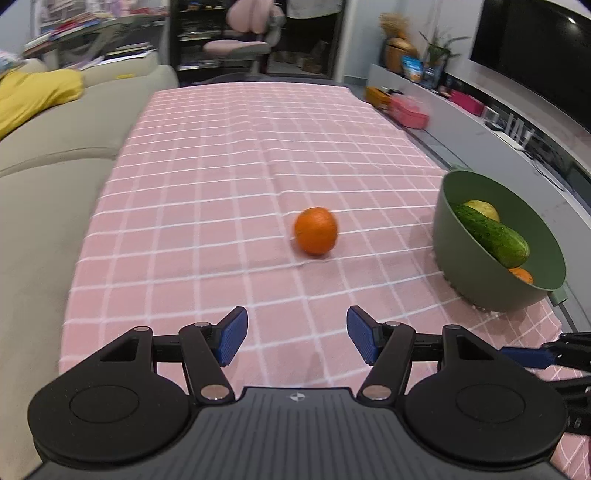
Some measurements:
Pick the nearer of the pink checked cloth at pixel (222,166) and the cucumber at pixel (491,235).
a) the cucumber
b) the pink checked cloth
a) the cucumber
Let me know the depth of the loose orange at pixel (316,231).
a) 13.6 centimeters
b) 50.3 centimeters
c) 26.2 centimeters
d) 7.1 centimeters
c) 26.2 centimeters
Give me the depth of the green bowl at pixel (477,281).
a) 22.6 centimeters
b) 37.2 centimeters
c) 13.7 centimeters
a) 22.6 centimeters
